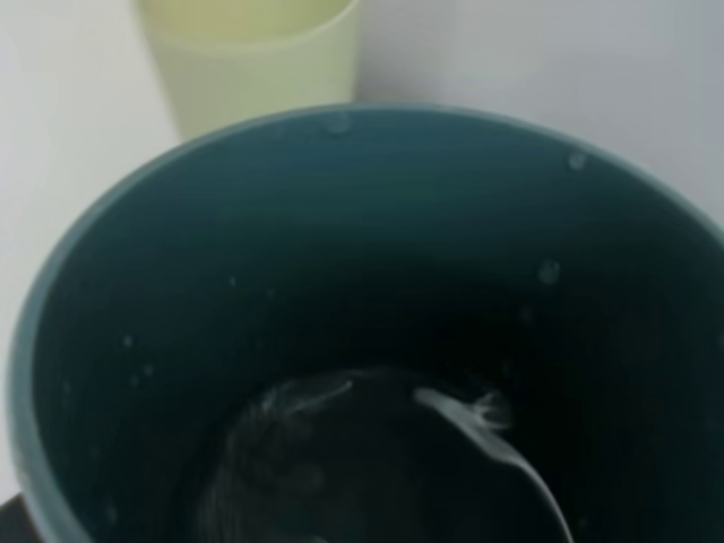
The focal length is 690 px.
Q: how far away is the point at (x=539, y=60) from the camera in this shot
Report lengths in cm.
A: 37.3 cm.
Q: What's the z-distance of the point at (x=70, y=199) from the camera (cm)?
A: 30.5 cm from the camera.
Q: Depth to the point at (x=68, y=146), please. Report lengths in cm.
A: It's roughly 32.9 cm from the lens.
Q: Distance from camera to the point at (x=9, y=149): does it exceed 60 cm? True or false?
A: False
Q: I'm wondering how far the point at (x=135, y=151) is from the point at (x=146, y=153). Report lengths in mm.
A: Roughly 6 mm in a straight line.
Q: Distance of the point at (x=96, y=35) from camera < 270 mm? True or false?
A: False
